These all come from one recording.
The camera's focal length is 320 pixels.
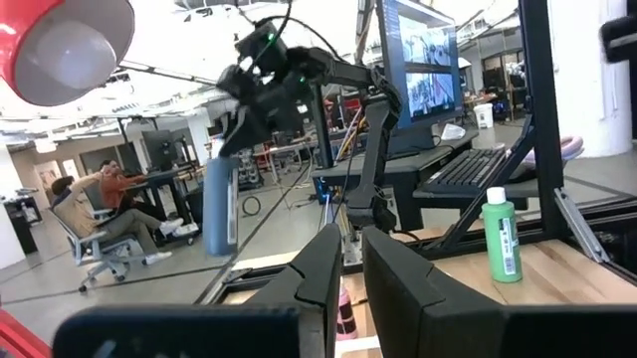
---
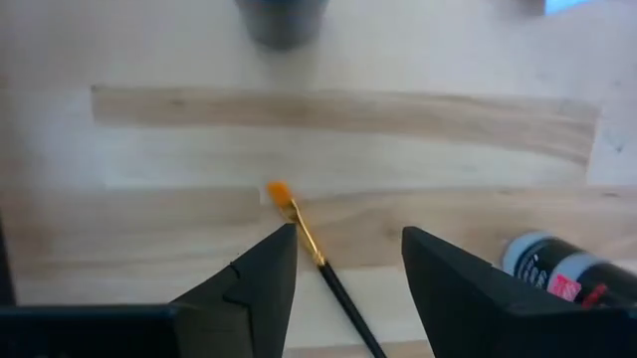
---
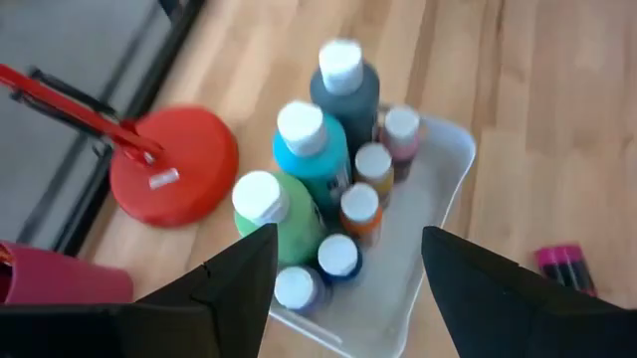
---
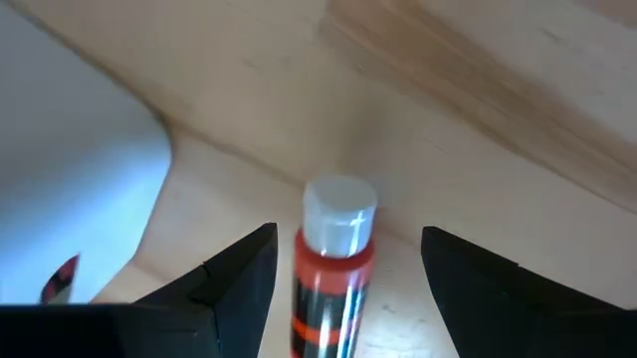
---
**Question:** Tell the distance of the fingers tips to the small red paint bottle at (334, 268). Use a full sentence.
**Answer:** The small red paint bottle at (334, 268) lies roughly 1.8 cm from the fingertips.

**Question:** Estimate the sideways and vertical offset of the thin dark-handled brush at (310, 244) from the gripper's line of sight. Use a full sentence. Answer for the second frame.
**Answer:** You point straight at the thin dark-handled brush at (310, 244) after moving 1.5 cm left and 2.7 cm down.

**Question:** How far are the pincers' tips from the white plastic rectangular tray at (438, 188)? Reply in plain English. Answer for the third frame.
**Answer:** Straight-line range from the fingertips to the white plastic rectangular tray at (438, 188): 24.3 cm.

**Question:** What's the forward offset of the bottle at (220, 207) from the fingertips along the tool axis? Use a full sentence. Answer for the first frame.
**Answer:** Along where the gripper points, the separation between its tips and the bottle at (220, 207) is 30.2 cm.

